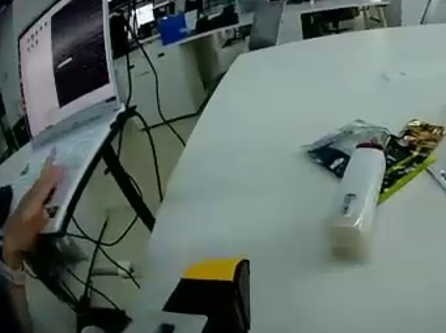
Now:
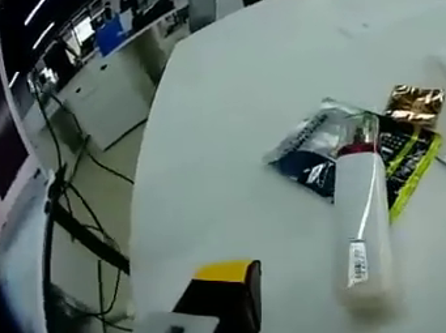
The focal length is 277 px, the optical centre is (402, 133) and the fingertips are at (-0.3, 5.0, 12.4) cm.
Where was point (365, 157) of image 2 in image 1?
[374, 151]
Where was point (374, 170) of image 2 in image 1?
[377, 161]
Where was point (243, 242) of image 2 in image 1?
[266, 201]
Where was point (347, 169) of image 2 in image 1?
[358, 157]
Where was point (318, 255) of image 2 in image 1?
[320, 215]
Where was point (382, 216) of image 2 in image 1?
[373, 188]
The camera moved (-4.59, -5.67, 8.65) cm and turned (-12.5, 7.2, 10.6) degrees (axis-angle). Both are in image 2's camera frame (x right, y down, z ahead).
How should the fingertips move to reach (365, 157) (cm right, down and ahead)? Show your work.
Match in image 1: (374, 151)
Lens distortion: small
Corrected for the turn = (374, 151) rotated by (12.5, -7.2, -10.6) degrees = (336, 99)
Shift in y = 99 - 157 = -58 px
Pixels from centre = 99 - 133 = -34 px
Depth = (focal length * move down - pixels from centre * move ahead) / shift = (277 * (-5.67) - (-34) * 8.65) / (-58) = (-1570.59 - (-294.1)) / (-58) = -1276.49 / (-58) = 22.0 cm
Right of the camera = (x - centre x) * depth / focal length = (365 - 402) * 22.0 / 277 = -2.9 cm
Down from the camera = (y - centre y) * depth / focal length = (157 - 133) * 22.0 / 277 = 1.9 cm
From the fingertips = (right, down, depth) - fingertips = (-2.9, 1.9, 22.0) - (-0.3, 5.0, 12.4) = (-2.6, -3.1, 9.6) cm
Between the fingers? no
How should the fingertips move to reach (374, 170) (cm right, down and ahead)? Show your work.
Match in image 1: (377, 161)
Lens distortion: small
Corrected for the turn = (377, 161) rotated by (12.5, -7.2, -10.6) degrees = (341, 108)
Shift in y = 108 - 170 = -62 px
Pixels from centre = 108 - 133 = -25 px
Depth = (focal length * move down - pixels from centre * move ahead) / shift = (277 * (-5.67) - (-25) * 8.65) / (-62) = (-1570.59 - (-216.25)) / (-62) = -1354.34 / (-62) = 21.8 cm
Right of the camera = (x - centre x) * depth / focal length = (374 - 402) * 21.8 / 277 = -2.2 cm
Down from the camera = (y - centre y) * depth / focal length = (170 - 133) * 21.8 / 277 = 2.9 cm
From the fingertips = (right, down, depth) - fingertips = (-2.2, 2.9, 21.8) - (-0.3, 5.0, 12.4) = (-1.9, -2.1, 9.4) cm
Between the fingers? no
